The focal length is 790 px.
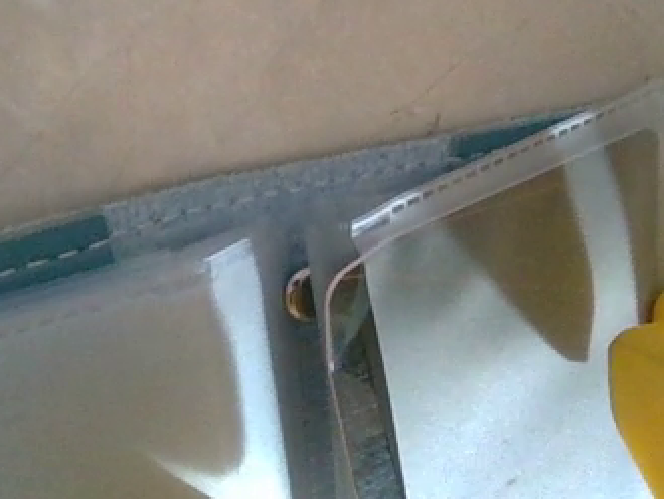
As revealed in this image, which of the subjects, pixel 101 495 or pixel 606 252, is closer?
pixel 101 495

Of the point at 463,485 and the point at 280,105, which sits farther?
the point at 463,485

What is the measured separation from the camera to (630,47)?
4.19 inches

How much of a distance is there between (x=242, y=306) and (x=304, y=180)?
0.016 metres

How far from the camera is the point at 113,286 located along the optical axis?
83mm

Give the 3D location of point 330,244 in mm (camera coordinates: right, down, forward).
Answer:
(0, -1, 93)

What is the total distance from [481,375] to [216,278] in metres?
0.043

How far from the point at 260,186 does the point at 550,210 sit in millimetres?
41

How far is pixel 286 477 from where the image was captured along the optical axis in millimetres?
102

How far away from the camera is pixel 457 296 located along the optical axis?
4.08 inches

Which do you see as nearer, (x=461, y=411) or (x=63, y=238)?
(x=63, y=238)

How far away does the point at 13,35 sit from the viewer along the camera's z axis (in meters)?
0.074

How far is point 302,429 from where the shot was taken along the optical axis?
0.101 m

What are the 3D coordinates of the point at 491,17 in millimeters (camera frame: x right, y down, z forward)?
(19, -28, 96)

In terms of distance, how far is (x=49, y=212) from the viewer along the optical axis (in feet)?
0.266

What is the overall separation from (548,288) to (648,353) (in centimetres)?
1.7

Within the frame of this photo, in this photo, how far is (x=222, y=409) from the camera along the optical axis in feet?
0.306

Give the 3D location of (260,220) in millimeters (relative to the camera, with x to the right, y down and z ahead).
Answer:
(-8, -3, 89)

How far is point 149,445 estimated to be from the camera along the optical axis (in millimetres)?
91
